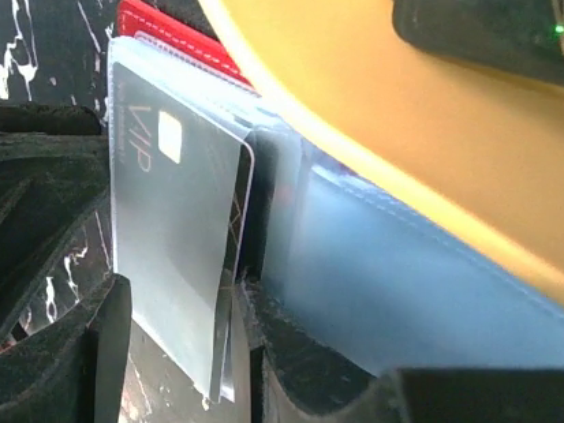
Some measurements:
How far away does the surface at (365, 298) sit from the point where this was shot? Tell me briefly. Maybe 114 millimetres.
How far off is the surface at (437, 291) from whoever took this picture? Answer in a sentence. Its depth is about 102 millimetres.
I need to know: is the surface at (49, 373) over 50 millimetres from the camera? yes
